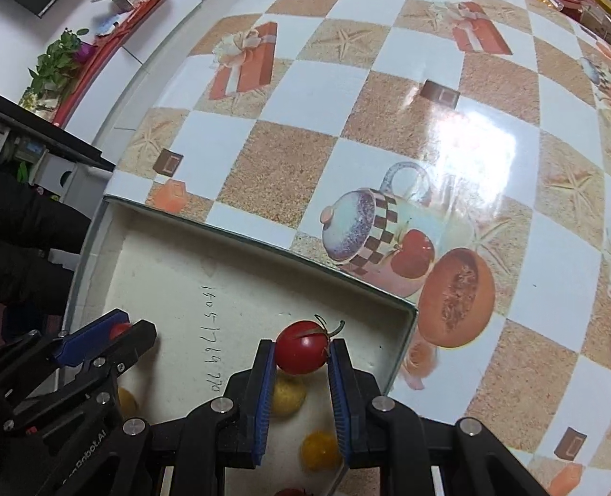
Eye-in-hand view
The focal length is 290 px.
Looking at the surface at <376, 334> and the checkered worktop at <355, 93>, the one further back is the checkered worktop at <355, 93>.
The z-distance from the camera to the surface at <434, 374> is 12.9 cm.
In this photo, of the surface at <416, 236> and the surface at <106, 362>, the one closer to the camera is the surface at <106, 362>.
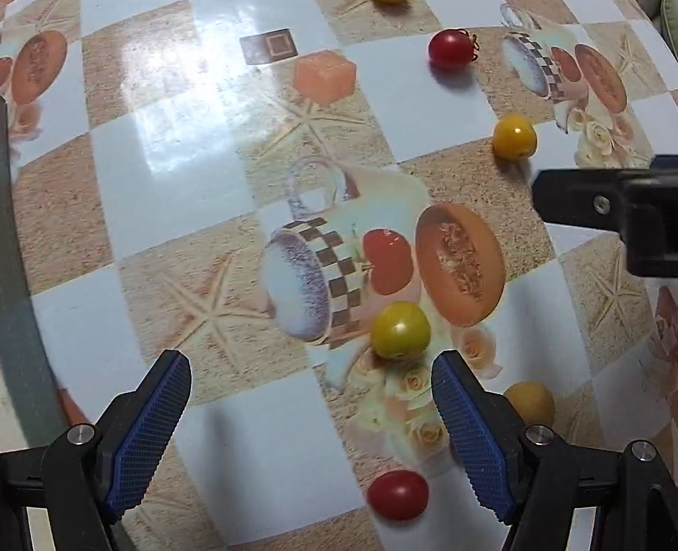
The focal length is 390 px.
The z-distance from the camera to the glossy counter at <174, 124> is 14.9 cm.
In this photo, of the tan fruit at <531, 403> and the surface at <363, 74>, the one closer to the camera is the tan fruit at <531, 403>.
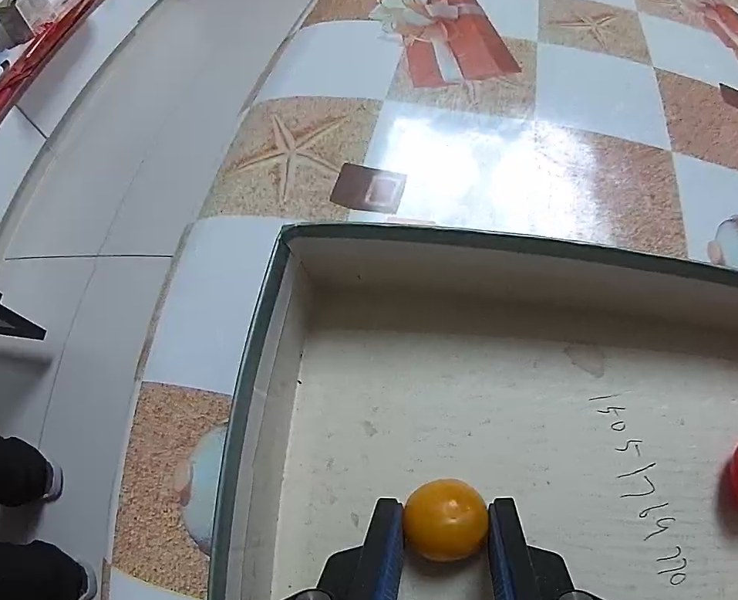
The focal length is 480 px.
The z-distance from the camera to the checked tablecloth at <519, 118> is 18.2 cm.
